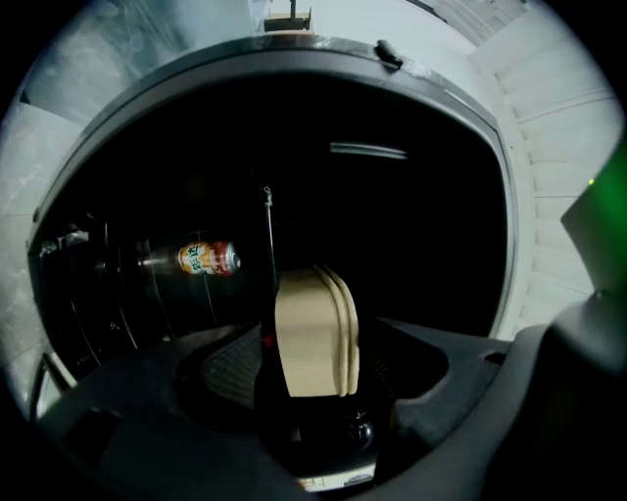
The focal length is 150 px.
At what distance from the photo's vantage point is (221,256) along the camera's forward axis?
0.229 meters

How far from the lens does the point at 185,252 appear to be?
224mm

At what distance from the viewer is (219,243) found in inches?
9.48
